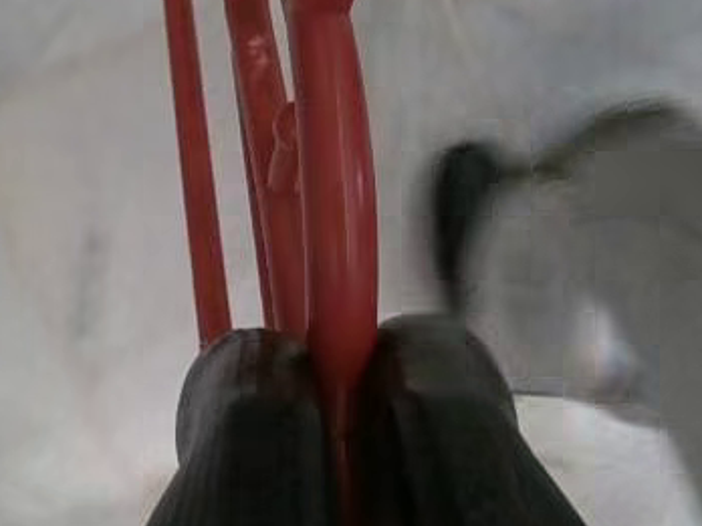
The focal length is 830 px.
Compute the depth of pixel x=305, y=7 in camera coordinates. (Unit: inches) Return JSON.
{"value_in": 3.4}
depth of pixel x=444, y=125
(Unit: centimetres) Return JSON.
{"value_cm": 64.4}
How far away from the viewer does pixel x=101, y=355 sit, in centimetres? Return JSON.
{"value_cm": 69.2}
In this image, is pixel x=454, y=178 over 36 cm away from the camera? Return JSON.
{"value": true}
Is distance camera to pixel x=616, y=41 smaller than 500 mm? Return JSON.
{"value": false}
